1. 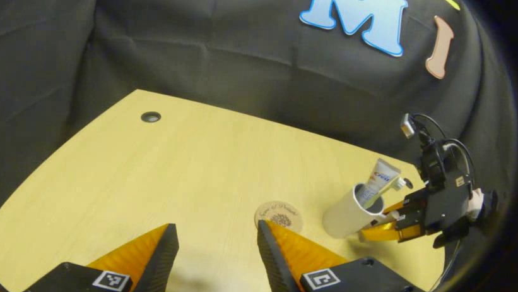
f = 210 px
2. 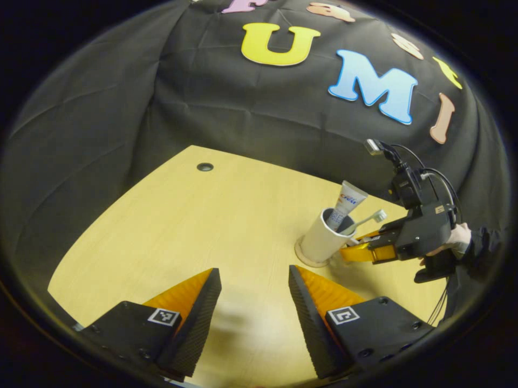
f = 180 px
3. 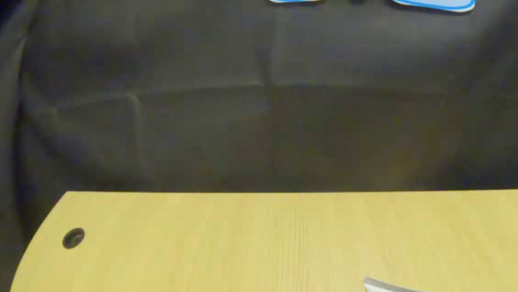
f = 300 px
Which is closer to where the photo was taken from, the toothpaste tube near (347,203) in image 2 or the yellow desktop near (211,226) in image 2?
the toothpaste tube

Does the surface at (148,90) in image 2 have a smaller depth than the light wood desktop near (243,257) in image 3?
no

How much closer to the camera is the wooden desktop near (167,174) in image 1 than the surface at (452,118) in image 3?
14.2 cm

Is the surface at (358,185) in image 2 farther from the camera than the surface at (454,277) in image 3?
yes

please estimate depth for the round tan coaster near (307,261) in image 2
37.3 cm

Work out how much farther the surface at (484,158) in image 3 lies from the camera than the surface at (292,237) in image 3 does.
8.2 cm

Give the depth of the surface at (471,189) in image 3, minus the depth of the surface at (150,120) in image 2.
-34.9 cm

